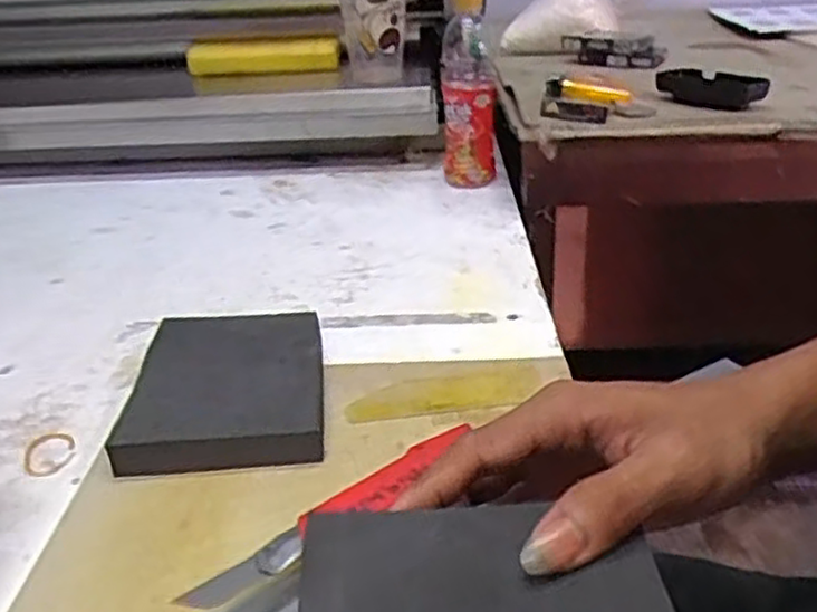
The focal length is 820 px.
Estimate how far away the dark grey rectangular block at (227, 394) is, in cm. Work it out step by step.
Opposite edges: (105, 443), (323, 443)
True size: about 13.9 cm
Size in pixels = 323 - 105 = 218 px
Depth = focal length * true size / size in pixels = 820 * 13.9 / 218 = 52.3 cm
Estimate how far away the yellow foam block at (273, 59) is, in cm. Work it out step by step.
Opposite edges: (186, 60), (340, 54)
True size: about 20.7 cm
Size in pixels = sqrt((340 - 186)^2 + (60 - 54)^2) = 154 px
Depth = focal length * true size / size in pixels = 820 * 20.7 / 154 = 110.2 cm
